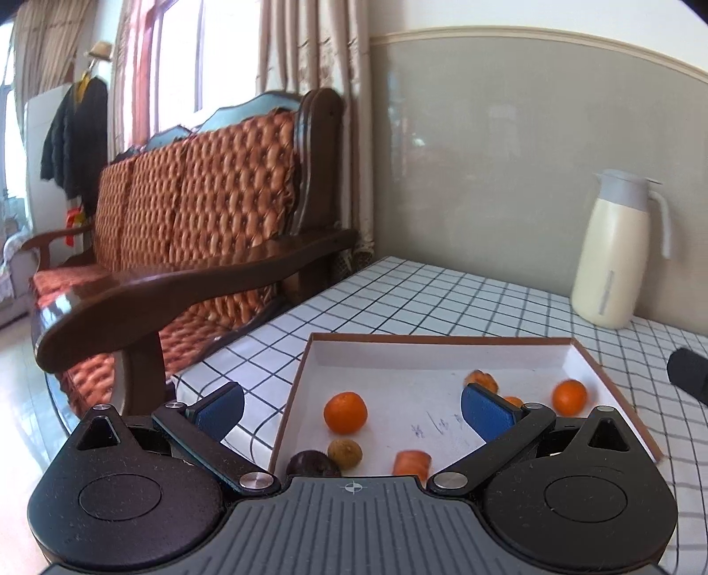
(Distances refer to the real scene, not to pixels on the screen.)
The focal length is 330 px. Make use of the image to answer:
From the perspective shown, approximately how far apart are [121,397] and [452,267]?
717 mm

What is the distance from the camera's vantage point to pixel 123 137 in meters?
1.317

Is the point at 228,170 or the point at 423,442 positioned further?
the point at 228,170

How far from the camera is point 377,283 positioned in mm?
636

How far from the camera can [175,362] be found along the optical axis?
59.7cm

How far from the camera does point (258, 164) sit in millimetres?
698

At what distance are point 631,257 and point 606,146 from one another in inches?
9.61

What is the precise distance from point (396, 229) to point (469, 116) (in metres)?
0.331

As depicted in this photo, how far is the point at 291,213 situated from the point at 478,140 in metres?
0.435

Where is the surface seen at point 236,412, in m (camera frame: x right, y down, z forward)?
(-0.048, 0.043, 0.123)

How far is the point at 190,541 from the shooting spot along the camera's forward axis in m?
0.040

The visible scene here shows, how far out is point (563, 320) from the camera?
1.636ft

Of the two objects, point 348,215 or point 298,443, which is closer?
point 298,443

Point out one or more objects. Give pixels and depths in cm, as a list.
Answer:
- small orange fruits (345, 411): 28.5 cm
- brown-rimmed white cardboard tray (442, 354): 37.1 cm

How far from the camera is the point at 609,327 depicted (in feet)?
1.505

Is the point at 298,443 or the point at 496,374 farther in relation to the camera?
the point at 496,374

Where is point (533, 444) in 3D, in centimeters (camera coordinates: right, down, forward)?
(4.8, 3.7, 7.4)

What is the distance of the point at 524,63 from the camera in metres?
0.480
